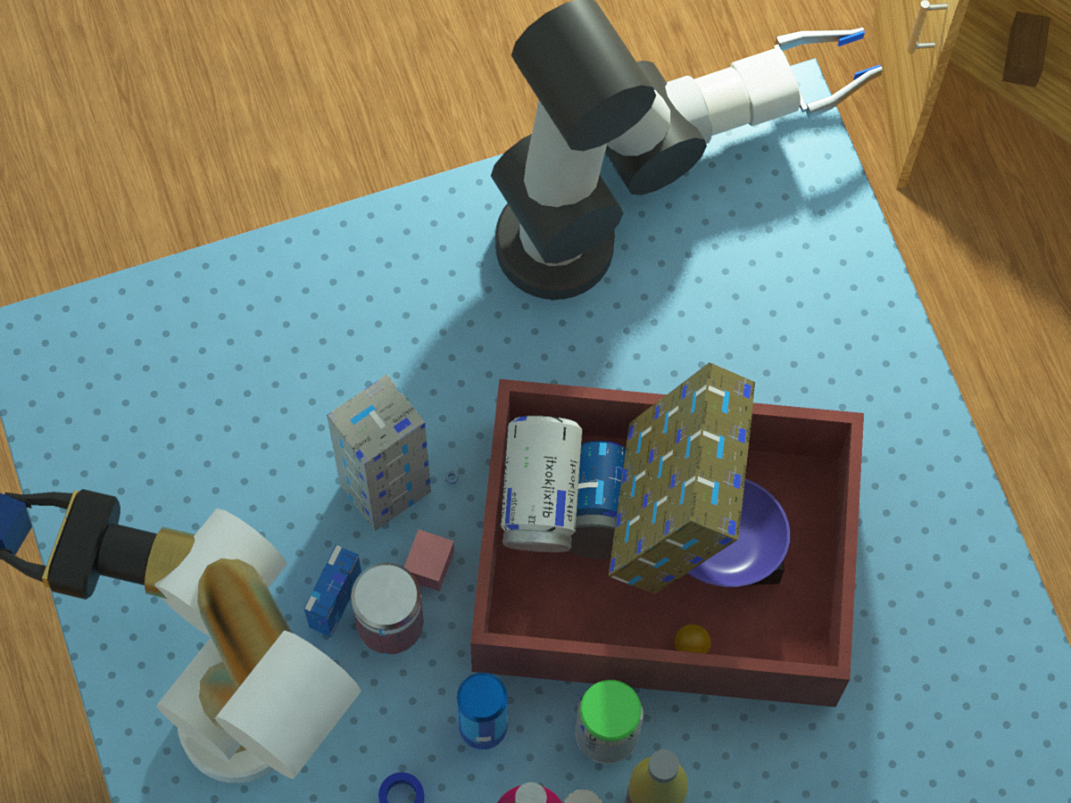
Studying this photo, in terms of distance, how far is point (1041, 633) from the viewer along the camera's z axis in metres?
2.779

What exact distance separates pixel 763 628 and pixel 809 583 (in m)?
0.073

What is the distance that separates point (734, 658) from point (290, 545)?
1.713ft

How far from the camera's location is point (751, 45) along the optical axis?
376.3cm

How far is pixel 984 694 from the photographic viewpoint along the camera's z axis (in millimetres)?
2754

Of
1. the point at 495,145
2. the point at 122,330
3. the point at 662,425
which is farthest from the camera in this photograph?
the point at 495,145

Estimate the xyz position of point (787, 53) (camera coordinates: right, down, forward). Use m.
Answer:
(0.377, -0.520, 3.758)

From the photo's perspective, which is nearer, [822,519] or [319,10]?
[822,519]

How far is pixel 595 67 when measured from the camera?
2.519 m

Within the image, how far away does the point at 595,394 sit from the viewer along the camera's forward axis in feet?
9.007

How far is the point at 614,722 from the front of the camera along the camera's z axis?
262.5cm

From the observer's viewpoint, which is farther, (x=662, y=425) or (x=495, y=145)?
(x=495, y=145)

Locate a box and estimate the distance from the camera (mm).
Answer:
(683,479), 2582 mm

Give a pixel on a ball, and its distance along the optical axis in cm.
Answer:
(693, 640), 272.8 cm

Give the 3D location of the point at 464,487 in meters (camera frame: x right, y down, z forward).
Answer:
(-0.080, 0.097, 2.833)

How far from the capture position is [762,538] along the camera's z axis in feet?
9.011

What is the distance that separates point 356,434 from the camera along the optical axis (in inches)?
102.81

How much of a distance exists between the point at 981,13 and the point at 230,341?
4.712ft

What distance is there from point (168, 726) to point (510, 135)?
1279mm
